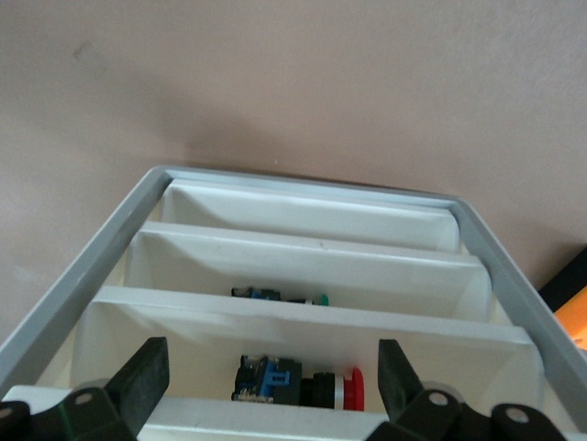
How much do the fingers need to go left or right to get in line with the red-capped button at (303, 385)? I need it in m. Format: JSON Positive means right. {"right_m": 0.014}
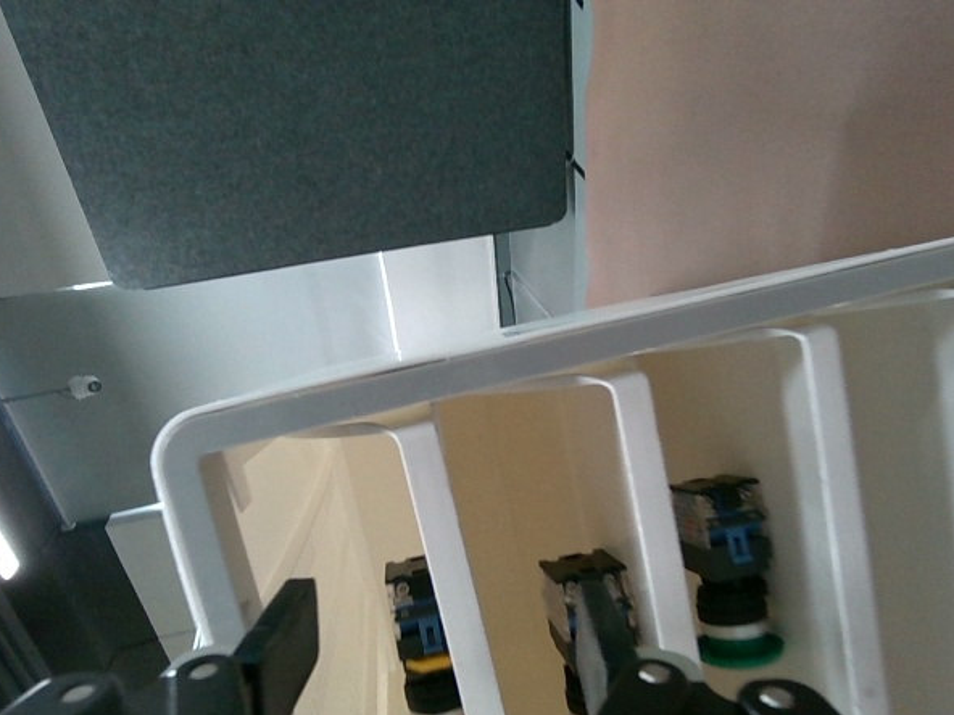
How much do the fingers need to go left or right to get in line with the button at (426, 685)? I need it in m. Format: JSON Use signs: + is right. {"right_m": -0.013}
